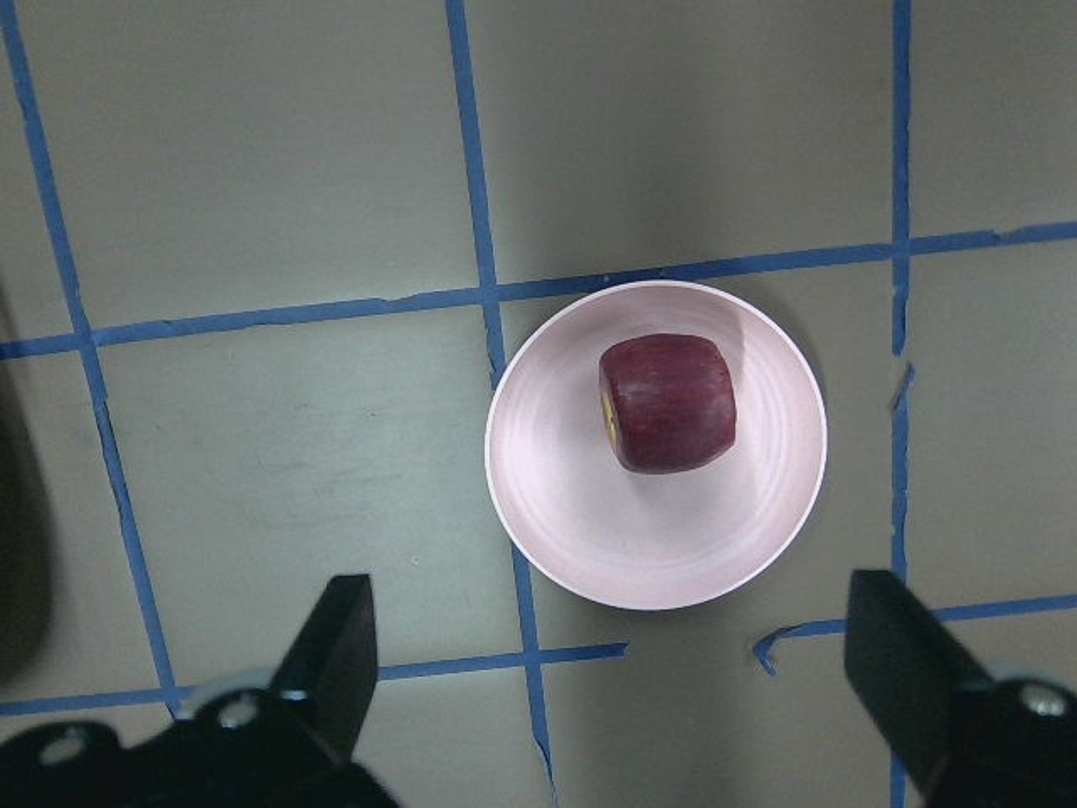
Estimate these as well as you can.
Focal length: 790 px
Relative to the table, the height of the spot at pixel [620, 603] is 2.4 cm.
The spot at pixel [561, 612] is 0.0 cm above the table.
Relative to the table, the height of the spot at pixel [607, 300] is 2.1 cm.
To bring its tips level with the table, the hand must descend 31.9 cm.
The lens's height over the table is 46.5 cm.
